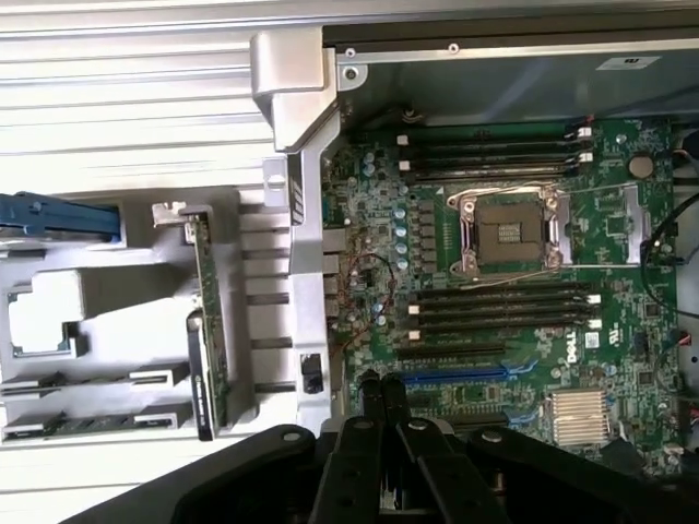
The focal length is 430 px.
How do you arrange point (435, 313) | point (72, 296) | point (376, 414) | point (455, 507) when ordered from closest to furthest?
point (455, 507)
point (376, 414)
point (72, 296)
point (435, 313)

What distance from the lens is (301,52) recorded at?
0.678 feet

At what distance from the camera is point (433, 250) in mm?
354

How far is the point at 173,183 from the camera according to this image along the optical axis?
0.374m

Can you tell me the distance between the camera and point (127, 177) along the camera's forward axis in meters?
0.376

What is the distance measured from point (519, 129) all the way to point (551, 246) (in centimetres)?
10.1

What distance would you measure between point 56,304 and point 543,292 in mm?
345

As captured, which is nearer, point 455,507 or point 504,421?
point 455,507

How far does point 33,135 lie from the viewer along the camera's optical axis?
37.4 centimetres

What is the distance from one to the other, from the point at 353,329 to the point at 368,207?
0.102 metres

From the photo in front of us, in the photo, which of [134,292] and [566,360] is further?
[566,360]

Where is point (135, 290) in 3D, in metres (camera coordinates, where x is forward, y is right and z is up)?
(0.302, -0.150, -0.017)

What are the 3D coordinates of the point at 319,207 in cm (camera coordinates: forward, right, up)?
(22.4, -1.5, 3.1)

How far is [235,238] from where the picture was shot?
14.75 inches

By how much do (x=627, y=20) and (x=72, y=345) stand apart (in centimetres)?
44.0

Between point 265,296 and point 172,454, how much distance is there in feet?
0.542

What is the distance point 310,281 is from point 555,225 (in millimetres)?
241

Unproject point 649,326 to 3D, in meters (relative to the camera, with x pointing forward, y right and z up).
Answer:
(0.361, 0.255, -0.051)

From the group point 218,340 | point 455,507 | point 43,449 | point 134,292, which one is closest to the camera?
point 455,507

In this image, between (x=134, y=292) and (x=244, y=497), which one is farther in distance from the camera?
(x=134, y=292)

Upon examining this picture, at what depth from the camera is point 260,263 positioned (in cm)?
37.7

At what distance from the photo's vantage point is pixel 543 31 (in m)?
0.207

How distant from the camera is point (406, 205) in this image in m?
0.357
